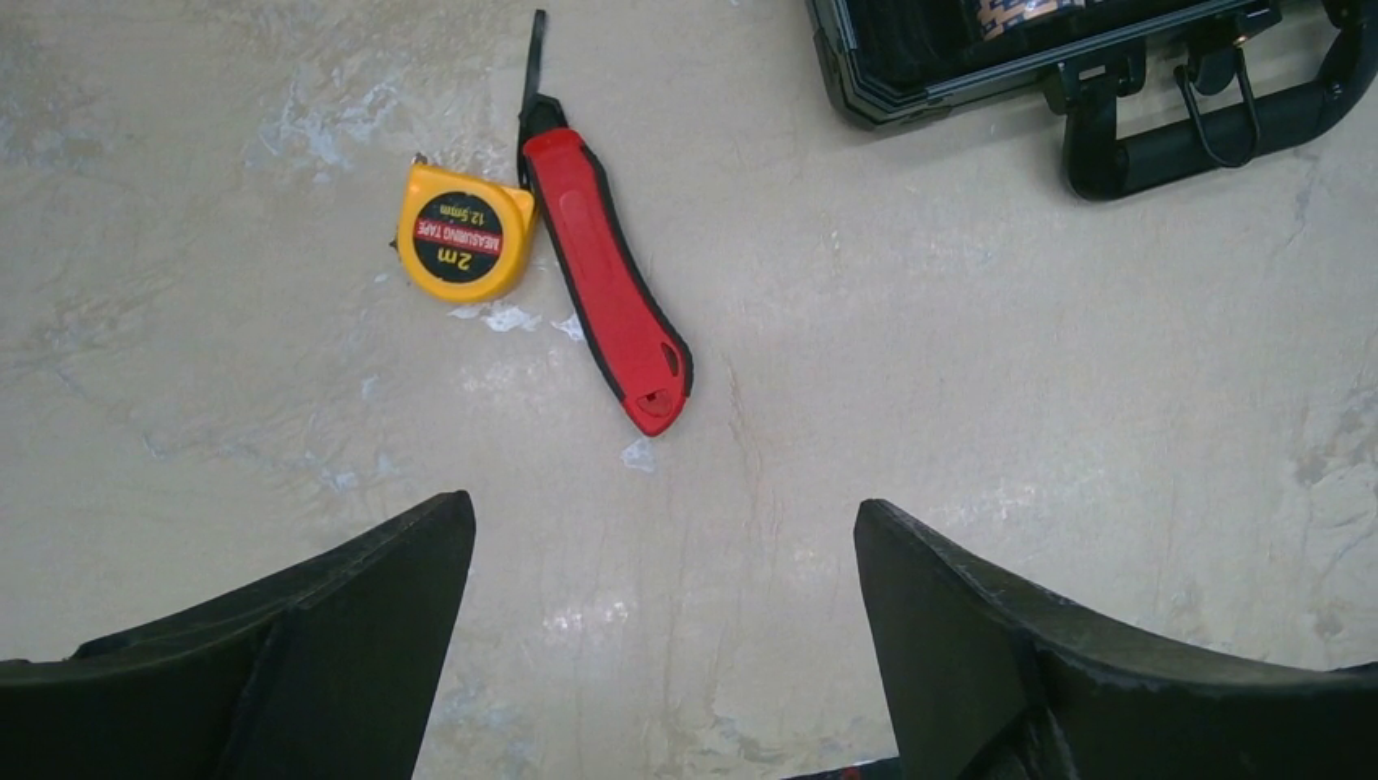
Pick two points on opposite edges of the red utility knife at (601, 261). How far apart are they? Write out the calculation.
Actual size ≈ 16.9 cm
Edges: (526, 85), (671, 423)
Size in the image = sqrt((671 - 526)^2 + (423 - 85)^2) = 368 px
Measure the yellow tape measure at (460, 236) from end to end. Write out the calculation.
Actual size ≈ 5.8 cm
Edges: (399, 216), (525, 259)
Size in the image = sqrt((525 - 399)^2 + (259 - 216)^2) = 133 px
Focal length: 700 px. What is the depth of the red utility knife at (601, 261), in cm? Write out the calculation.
Depth = focal length * actual size / size in the image = 700 * 16.9 / 368 = 32.1 cm
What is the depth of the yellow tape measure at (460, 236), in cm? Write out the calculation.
Depth = focal length * actual size / size in the image = 700 * 5.8 / 133 = 30.5 cm
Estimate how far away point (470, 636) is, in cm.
34.8
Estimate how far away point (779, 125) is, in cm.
32.4
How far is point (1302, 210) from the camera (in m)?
0.33
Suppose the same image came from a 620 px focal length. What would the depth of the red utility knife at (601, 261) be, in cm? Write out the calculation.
Depth = focal length * actual size / size in the image = 620 * 16.9 / 368 = 28.5 cm
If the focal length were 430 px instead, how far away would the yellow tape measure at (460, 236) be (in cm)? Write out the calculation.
Depth = focal length * actual size / size in the image = 430 * 5.8 / 133 = 18.8 cm
